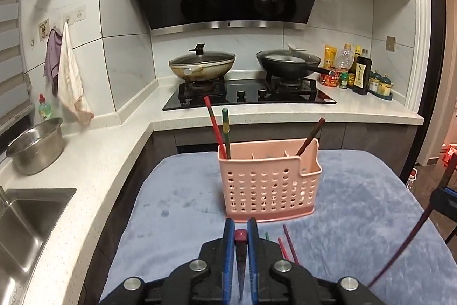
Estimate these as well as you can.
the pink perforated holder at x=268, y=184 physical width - 18cm.
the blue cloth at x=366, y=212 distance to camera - 41cm.
